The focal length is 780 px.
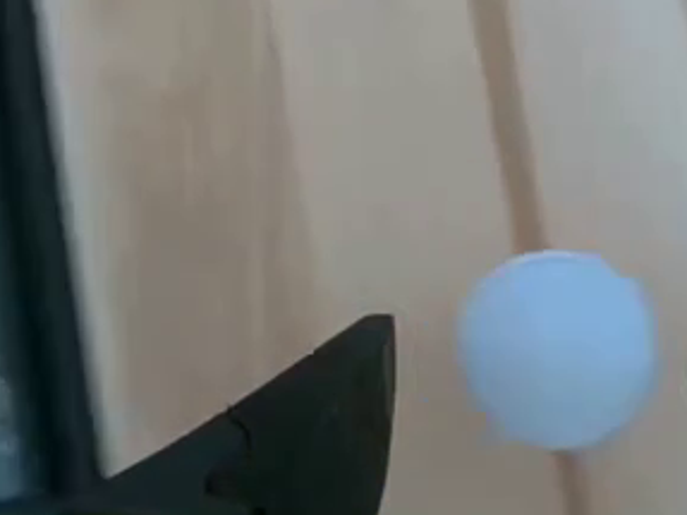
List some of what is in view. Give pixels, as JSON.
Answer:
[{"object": "round white cap", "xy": [556, 348]}]

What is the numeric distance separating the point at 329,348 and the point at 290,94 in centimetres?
9.7

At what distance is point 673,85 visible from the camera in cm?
15.5

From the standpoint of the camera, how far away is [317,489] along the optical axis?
0.238ft

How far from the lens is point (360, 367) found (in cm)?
8.7

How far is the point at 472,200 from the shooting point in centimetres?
16.7

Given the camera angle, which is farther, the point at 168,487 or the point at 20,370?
the point at 20,370

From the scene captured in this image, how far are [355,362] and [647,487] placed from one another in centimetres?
10.0

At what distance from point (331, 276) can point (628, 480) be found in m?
0.08

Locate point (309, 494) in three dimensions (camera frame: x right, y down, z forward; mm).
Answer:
(-3, 21, 71)

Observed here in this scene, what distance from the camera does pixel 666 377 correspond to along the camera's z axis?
15.6 cm

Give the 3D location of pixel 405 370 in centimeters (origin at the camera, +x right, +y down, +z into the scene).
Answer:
(1.4, 2.5, 17.1)

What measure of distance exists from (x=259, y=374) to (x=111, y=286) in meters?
0.04

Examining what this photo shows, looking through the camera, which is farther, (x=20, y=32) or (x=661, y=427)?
(x=20, y=32)

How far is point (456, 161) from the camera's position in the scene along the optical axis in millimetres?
168

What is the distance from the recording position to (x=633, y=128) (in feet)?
0.52

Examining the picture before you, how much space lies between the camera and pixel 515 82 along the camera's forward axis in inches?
6.46
